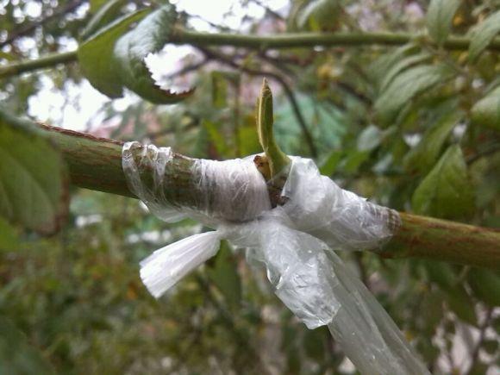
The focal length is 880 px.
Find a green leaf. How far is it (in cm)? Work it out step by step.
Pixel: (129, 55)
Edges: (96, 88), (174, 9)
Apparent span = √((174 - 96)² + (88 - 9)²) = 111 px
Actual span ≈ 3.0 cm
Depth = focal length × actual span / apparent span = 880 × 3.0 / 111 = 23.8 cm
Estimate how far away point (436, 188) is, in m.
0.26
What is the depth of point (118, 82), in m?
0.24
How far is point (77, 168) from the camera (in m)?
0.18
